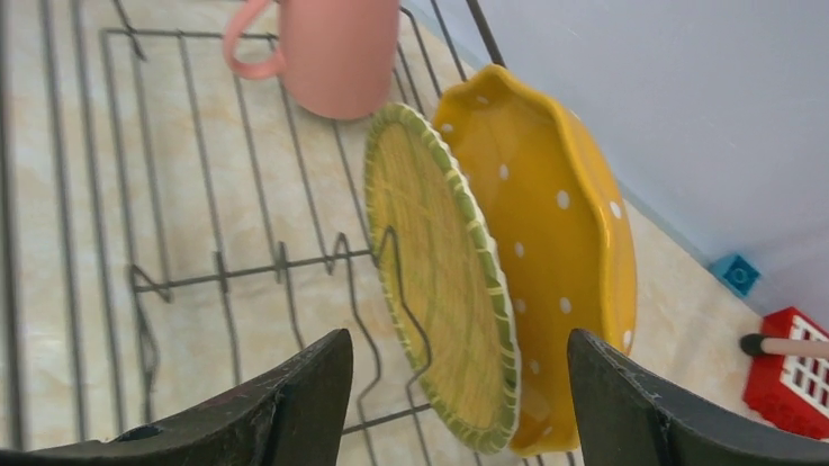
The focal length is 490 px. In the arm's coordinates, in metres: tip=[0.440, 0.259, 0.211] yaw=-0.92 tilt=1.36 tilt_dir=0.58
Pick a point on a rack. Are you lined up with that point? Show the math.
Rack: at (190, 281)
Where the gripper would land, going straight down: (371, 436)
Offset right in the image ≈ -0.122 m
Offset up in the image ≈ 0.085 m
Image right, in the arm's axes = (cos(yaw), sin(yaw)) = (cos(-0.92), sin(-0.92)) = (0.606, -0.796)
Image up, in the arm's axes = (-sin(yaw), cos(yaw)) = (0.796, 0.606)
Move = offset right * image right + offset up * image up = -0.122 * (0.606, -0.796) + 0.085 * (0.796, 0.606) = (-0.006, 0.149) m
Target = tip + move = (0.440, 0.259) + (-0.006, 0.149) = (0.434, 0.408) m
Distance to move = sqrt((-0.006)^2 + 0.149^2) = 0.149 m
Lined up (within 0.02 m)? 0.149 >= 0.02, so no
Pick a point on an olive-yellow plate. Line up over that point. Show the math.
Olive-yellow plate: at (444, 292)
Where the gripper would land, going straight down: (371, 436)
Offset right in the image ≈ 0.014 m
Offset up in the image ≈ 0.050 m
Image right, in the arm's axes = (cos(yaw), sin(yaw)) = (cos(-0.92), sin(-0.92)) = (0.606, -0.796)
Image up, in the arm's axes = (-sin(yaw), cos(yaw)) = (0.796, 0.606)
Move = offset right * image right + offset up * image up = 0.014 * (0.606, -0.796) + 0.050 * (0.796, 0.606) = (0.048, 0.019) m
Target = tip + move = (0.440, 0.259) + (0.048, 0.019) = (0.488, 0.278) m
Distance to move = sqrt(0.048^2 + 0.019^2) = 0.052 m
Lined up already (within 0.02 m)? 0.052 >= 0.02, so no
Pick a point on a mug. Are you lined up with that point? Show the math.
Mug: at (332, 56)
Where the gripper would land, going straight down: (371, 436)
Offset right in the image ≈ -0.059 m
Offset up in the image ≈ 0.220 m
Image right, in the arm's axes = (cos(yaw), sin(yaw)) = (cos(-0.92), sin(-0.92)) = (0.606, -0.796)
Image up, in the arm's axes = (-sin(yaw), cos(yaw)) = (0.796, 0.606)
Move = offset right * image right + offset up * image up = -0.059 * (0.606, -0.796) + 0.220 * (0.796, 0.606) = (0.139, 0.180) m
Target = tip + move = (0.440, 0.259) + (0.139, 0.180) = (0.579, 0.439) m
Distance to move = sqrt(0.139^2 + 0.180^2) = 0.227 m
Lined up (within 0.02 m)? 0.227 >= 0.02, so no
